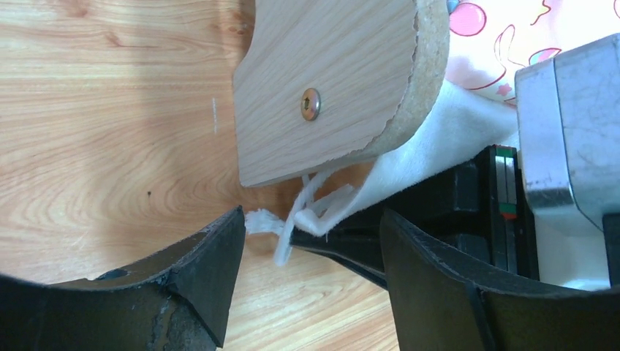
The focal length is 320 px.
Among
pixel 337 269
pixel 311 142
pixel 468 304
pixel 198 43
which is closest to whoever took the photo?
pixel 468 304

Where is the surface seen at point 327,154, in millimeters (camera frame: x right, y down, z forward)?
(4, -8, 111)

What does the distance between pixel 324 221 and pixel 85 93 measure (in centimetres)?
14.3

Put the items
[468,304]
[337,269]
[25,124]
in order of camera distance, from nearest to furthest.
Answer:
1. [468,304]
2. [25,124]
3. [337,269]

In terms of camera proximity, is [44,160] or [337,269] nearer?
[44,160]

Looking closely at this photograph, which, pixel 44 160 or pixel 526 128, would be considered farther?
pixel 44 160

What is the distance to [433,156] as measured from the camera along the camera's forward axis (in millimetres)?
119

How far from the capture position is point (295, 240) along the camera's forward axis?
195mm

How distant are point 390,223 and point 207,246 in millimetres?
71

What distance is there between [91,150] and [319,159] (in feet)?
0.418

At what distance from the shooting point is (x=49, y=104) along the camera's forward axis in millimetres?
156

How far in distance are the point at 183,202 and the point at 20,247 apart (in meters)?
0.073

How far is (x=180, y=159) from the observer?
7.26 inches

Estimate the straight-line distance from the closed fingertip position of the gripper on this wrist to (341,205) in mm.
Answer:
19

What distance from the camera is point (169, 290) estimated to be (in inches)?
2.73

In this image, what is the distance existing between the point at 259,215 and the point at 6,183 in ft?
0.403

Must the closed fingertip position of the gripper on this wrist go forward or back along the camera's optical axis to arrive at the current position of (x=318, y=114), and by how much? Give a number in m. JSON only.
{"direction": "back", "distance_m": 0.034}

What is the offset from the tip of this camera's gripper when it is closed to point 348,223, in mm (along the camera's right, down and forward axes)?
(19, 7, 23)

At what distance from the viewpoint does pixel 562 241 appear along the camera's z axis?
0.323ft

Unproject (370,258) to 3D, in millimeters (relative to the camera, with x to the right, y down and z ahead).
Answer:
(27, 40, 157)

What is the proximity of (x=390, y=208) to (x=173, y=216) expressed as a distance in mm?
120

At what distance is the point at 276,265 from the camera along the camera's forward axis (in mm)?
206

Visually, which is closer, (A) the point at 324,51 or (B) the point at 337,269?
(A) the point at 324,51

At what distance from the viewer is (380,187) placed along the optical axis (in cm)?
12.1

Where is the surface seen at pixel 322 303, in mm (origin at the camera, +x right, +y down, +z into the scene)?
(4, 87, 219)

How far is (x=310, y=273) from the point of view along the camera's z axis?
0.218 metres

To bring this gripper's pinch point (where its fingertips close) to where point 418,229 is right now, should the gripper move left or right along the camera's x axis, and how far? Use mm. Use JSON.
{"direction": "right", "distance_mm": 39}
